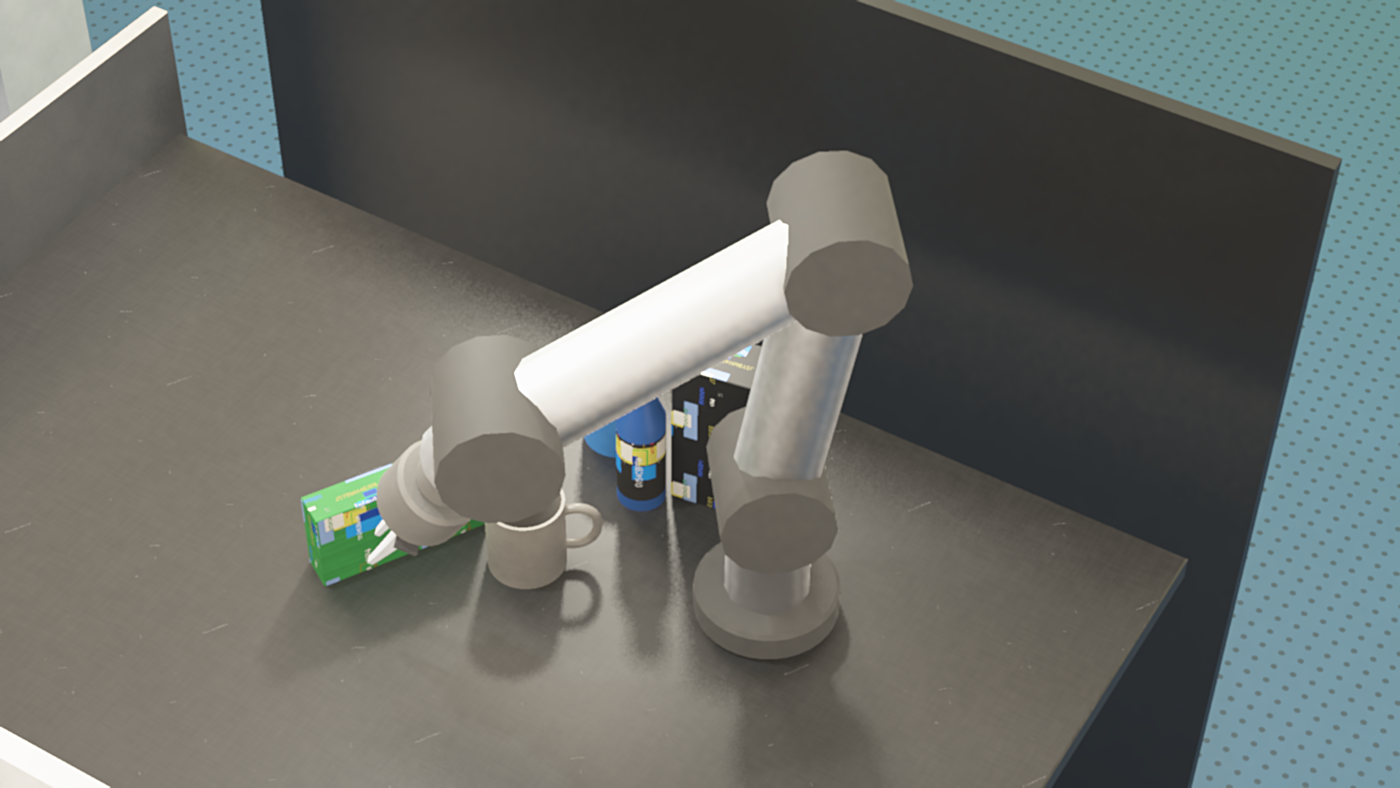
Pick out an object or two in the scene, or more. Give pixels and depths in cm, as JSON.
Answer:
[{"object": "mug", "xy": [536, 545], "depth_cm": 247.9}]

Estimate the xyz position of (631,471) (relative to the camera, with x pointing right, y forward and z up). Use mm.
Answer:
(-69, 2560, -78)

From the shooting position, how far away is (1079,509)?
113.53 inches

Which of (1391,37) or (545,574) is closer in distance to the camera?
(545,574)

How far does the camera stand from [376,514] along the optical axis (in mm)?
2490

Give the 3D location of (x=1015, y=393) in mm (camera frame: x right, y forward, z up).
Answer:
(352, 2825, 1)

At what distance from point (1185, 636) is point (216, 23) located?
7.504 feet

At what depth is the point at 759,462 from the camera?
7.610ft

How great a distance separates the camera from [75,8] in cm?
421.8

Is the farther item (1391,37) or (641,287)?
(1391,37)

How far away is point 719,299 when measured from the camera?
213.9cm

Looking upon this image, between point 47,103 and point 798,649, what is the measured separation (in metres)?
1.052

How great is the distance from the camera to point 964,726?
2.402 meters

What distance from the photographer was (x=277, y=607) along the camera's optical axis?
2.499m

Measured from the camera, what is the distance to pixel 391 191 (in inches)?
126.07

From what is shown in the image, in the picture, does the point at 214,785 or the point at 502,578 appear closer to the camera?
the point at 214,785

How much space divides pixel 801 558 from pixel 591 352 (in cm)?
35.7

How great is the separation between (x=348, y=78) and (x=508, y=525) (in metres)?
0.795
